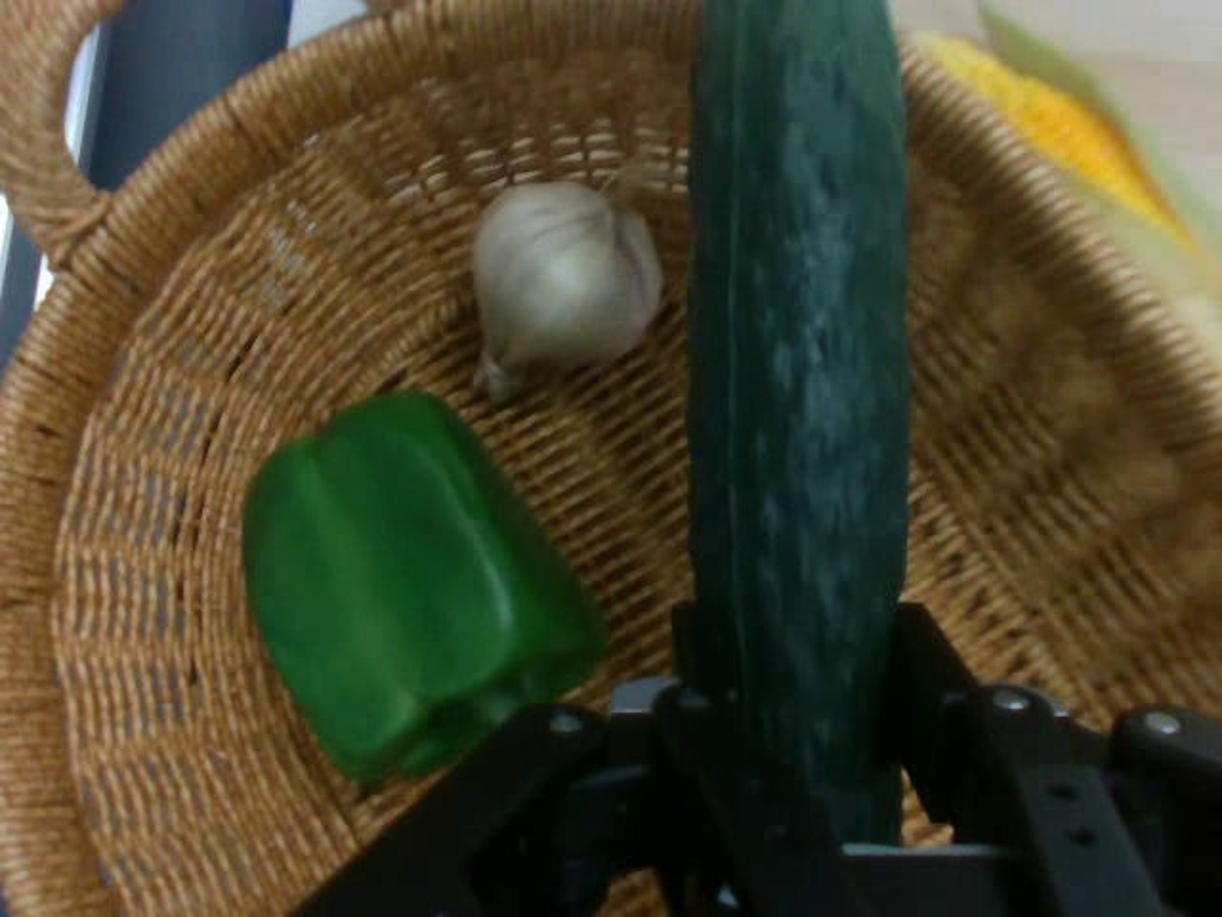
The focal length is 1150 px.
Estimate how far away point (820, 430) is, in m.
0.153
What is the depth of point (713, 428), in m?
0.160
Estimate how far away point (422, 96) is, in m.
0.278
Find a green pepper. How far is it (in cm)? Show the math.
Location: (413, 583)
Edges: (273, 660), (526, 509)
Apparent size = √((526 - 273)² + (660 - 509)²) = 295 px
Actual size ≈ 6.5 cm
Distance from the camera = focal length · actual size / apparent size = 1150 · 6.5 / 295 = 25.3 cm
